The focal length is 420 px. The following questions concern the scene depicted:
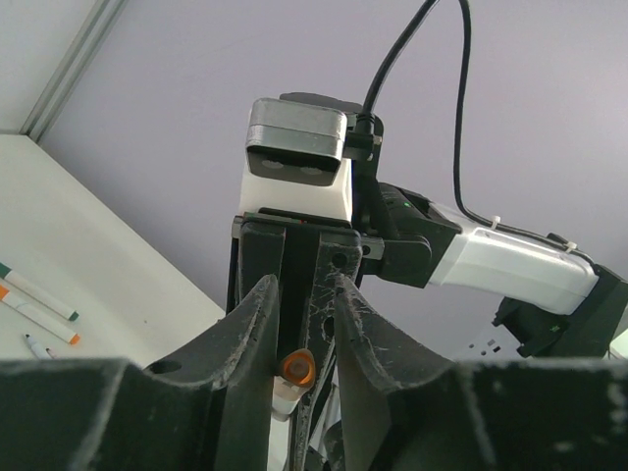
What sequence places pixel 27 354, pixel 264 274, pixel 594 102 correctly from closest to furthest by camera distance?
pixel 264 274, pixel 27 354, pixel 594 102

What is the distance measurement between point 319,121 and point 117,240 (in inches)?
24.90

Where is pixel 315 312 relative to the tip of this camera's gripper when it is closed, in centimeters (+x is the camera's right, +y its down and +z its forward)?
(0.4, 1.9, 5.6)

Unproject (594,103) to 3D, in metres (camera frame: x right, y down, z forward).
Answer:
(0.454, -0.214, 0.683)

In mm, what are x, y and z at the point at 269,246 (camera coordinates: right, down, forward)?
(-22, 5, 202)

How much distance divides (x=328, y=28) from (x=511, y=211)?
445 millimetres

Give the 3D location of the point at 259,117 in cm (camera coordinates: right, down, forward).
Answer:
(-2.3, -5.0, 17.8)

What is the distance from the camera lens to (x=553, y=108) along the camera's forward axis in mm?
692

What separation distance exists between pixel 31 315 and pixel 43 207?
0.240 metres

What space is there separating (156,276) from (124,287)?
0.278 ft

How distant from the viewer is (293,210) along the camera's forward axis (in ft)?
0.718

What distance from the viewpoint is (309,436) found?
0.688ft

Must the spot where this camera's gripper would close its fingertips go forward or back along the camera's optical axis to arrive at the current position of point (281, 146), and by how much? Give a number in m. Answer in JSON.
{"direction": "forward", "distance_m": 0.029}

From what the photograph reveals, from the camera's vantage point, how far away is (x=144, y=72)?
30.39 inches

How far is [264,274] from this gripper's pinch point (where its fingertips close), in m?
0.059

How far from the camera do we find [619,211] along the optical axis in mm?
705

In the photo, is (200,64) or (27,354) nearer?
(27,354)

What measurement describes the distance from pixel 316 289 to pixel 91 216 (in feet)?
2.089

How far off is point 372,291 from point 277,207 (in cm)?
59.5

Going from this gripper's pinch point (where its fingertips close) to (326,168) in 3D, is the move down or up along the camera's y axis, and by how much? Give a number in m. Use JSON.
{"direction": "up", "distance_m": 0.049}

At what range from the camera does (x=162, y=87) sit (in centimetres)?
77.3

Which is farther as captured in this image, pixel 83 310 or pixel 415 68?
pixel 415 68

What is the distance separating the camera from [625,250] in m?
0.715

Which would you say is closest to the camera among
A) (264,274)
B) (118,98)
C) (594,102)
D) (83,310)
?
(264,274)

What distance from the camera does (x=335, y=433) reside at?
50.3 cm

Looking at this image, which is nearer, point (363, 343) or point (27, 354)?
point (363, 343)

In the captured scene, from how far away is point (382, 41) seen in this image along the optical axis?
2.327ft
